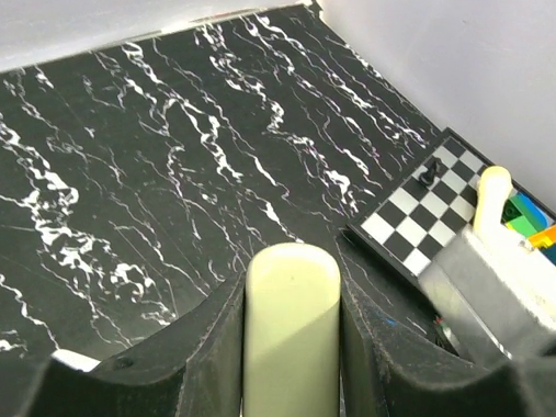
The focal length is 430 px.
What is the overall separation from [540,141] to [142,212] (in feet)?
1.990

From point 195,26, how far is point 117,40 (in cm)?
13.3

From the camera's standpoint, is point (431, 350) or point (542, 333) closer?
point (431, 350)

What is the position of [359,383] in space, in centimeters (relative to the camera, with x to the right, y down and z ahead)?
(1.8, 3.8, 9.0)

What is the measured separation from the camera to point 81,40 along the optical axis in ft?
2.038

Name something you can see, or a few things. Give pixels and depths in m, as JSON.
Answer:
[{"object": "checkerboard mat", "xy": [421, 213], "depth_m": 0.594}]

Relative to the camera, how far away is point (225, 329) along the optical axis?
0.097 metres

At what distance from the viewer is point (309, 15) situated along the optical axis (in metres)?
0.844

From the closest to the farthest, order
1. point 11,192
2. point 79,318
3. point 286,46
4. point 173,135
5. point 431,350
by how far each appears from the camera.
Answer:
point 431,350
point 79,318
point 11,192
point 173,135
point 286,46

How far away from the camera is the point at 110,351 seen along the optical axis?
0.407 meters

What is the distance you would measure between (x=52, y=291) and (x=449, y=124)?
2.188 ft

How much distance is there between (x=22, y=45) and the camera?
0.575 meters

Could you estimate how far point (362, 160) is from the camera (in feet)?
2.144

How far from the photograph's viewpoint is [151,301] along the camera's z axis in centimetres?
44.6

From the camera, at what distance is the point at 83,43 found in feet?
2.047

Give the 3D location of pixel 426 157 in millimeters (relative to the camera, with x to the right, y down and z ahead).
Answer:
(232, -79, 667)

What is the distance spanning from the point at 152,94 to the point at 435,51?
475mm

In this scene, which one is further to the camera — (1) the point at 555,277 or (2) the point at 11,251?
(2) the point at 11,251
